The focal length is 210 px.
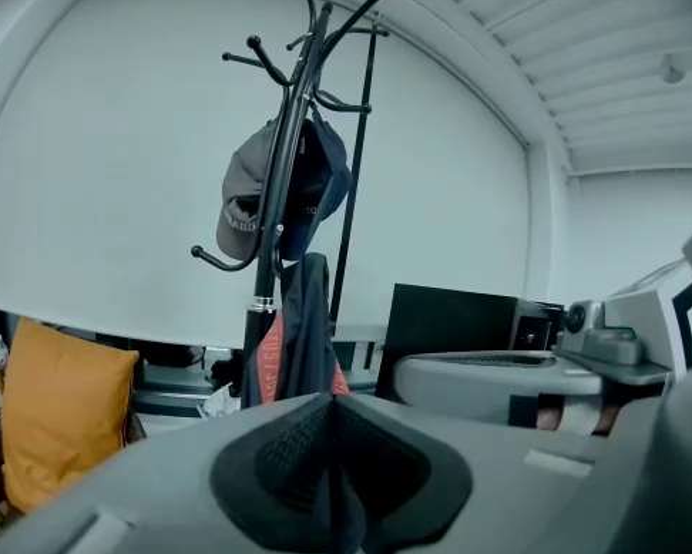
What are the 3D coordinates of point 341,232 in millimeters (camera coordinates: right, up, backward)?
(-18, 163, -784)

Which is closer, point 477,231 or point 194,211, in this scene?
point 194,211

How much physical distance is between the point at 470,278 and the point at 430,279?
13.84 inches

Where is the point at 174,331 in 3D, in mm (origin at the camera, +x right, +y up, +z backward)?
(-532, -163, -540)

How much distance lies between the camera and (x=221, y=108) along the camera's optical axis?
56.4cm

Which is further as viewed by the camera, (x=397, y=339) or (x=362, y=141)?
(x=362, y=141)

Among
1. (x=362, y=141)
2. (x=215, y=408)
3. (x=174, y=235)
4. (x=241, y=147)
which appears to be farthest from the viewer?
(x=362, y=141)

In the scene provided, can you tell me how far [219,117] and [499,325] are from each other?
3.221ft

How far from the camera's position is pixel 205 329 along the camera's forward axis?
58.6 cm

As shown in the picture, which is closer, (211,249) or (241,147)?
(241,147)

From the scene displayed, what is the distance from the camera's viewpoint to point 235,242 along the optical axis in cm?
38.8

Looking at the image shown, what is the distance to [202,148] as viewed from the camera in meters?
0.55

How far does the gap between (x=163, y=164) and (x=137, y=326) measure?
0.52m

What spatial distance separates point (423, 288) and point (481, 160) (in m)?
1.23

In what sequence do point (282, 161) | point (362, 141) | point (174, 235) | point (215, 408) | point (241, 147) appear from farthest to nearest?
point (362, 141)
point (215, 408)
point (174, 235)
point (241, 147)
point (282, 161)

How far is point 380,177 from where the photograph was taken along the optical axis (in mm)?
850

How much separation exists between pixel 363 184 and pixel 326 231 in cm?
25.2

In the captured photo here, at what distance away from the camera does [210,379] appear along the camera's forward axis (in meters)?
0.85

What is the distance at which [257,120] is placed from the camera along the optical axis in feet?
2.04

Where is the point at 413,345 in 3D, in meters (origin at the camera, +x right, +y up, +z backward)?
(0.190, -0.189, -0.569)

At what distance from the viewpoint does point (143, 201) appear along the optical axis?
48.4cm

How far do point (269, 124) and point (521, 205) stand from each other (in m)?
2.02

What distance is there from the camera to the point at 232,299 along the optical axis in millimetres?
624
